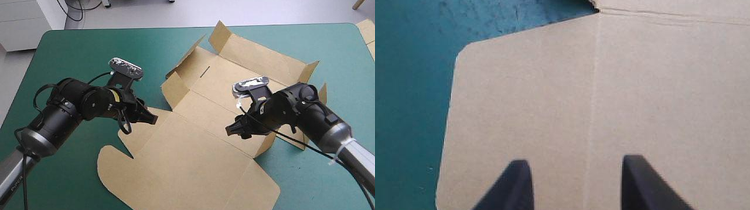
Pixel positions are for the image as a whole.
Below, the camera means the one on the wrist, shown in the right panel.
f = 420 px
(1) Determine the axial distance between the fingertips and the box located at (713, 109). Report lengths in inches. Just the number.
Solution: 6.3
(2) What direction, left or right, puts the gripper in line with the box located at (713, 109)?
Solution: right
